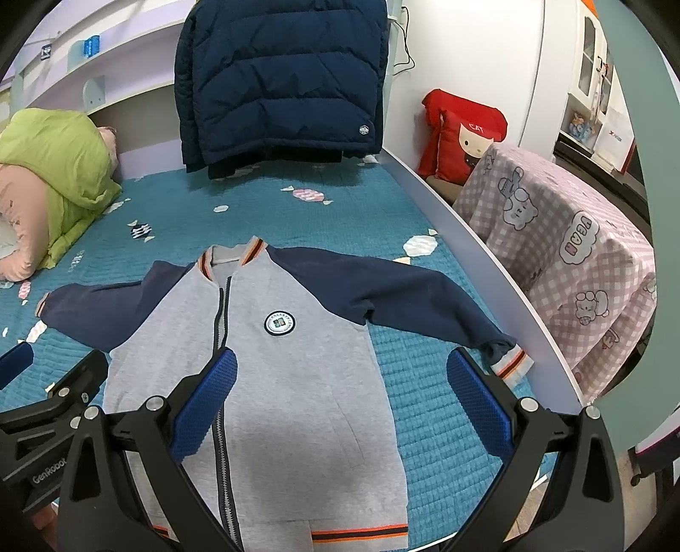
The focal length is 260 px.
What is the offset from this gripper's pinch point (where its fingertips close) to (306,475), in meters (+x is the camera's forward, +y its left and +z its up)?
(0.116, 0.042, -0.195)

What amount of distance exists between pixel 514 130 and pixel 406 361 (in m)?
1.417

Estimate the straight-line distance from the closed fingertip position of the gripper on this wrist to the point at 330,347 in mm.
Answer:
263

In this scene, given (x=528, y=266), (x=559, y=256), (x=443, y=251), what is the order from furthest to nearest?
1. (x=443, y=251)
2. (x=528, y=266)
3. (x=559, y=256)

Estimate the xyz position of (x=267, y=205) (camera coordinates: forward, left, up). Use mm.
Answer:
(699, 207, 204)

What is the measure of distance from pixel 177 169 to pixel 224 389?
1.160 metres

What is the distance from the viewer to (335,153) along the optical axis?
2.622ft

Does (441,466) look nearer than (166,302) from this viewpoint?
Yes

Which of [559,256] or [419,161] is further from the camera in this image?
[419,161]

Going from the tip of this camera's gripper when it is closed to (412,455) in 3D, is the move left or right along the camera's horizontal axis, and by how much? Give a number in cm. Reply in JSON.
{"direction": "right", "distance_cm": 9.1}

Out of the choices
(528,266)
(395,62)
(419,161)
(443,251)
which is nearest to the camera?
(528,266)

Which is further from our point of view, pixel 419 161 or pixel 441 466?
pixel 419 161

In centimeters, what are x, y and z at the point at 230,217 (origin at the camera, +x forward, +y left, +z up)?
(65.1, 29.5, 16.3)

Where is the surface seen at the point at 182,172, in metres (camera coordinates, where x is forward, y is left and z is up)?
(0.879, 0.655, 0.437)

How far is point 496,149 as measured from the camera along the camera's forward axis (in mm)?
457

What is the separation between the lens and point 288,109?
594 millimetres

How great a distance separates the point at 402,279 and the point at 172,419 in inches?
17.87

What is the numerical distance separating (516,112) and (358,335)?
1.445 metres

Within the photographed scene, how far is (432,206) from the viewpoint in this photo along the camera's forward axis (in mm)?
656

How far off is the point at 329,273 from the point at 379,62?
21.46 inches

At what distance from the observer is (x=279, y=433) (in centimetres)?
28.2

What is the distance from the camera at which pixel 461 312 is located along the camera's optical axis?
42.6 centimetres

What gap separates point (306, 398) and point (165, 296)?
0.336 metres

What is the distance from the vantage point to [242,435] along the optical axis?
272 mm

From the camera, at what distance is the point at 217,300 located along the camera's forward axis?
43.7cm

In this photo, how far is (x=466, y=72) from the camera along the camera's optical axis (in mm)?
817

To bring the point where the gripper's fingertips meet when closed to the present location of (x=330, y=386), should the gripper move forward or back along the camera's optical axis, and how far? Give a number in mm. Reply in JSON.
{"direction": "forward", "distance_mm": 210}
